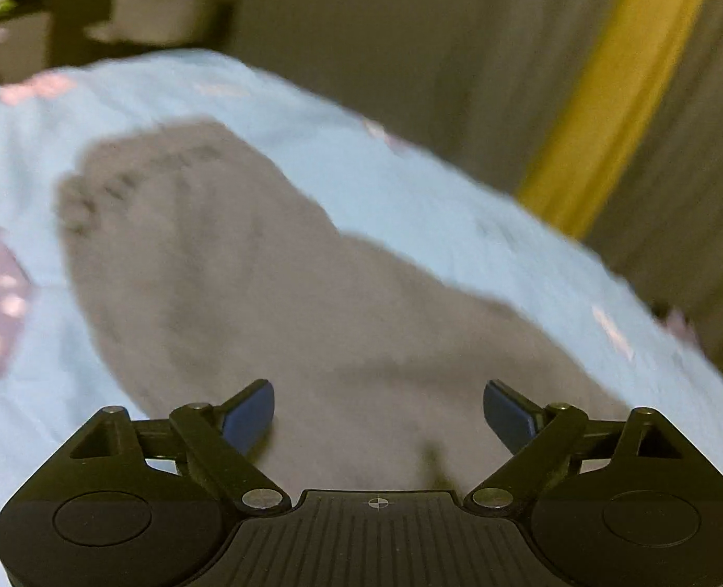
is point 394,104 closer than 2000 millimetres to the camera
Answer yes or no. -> yes
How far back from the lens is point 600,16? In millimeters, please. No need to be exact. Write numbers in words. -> seven hundred ten millimetres
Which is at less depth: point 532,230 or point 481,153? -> point 532,230
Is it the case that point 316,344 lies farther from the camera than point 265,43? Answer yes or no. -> no
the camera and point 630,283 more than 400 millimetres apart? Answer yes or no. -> yes
